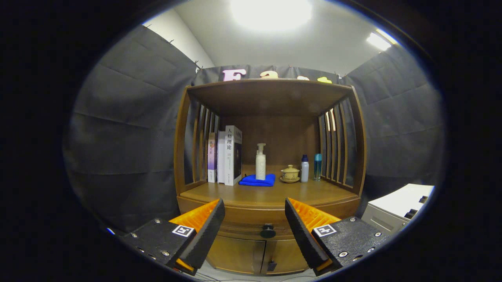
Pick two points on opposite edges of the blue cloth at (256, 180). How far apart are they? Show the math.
Real span ≈ 13.5 cm
Endpoints: (241, 180), (274, 180)
Apparent span = 274 - 241 = 33 px
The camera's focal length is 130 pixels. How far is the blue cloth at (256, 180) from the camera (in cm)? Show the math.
Distance = focal length · real span / apparent span = 130 · 13.5 / 33 = 53.2 cm
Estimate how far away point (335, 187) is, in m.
0.372
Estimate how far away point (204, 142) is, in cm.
50.1
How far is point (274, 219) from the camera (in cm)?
27.1
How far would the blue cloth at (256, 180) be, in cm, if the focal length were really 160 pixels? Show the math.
Distance = focal length · real span / apparent span = 160 · 13.5 / 33 = 65.5 cm
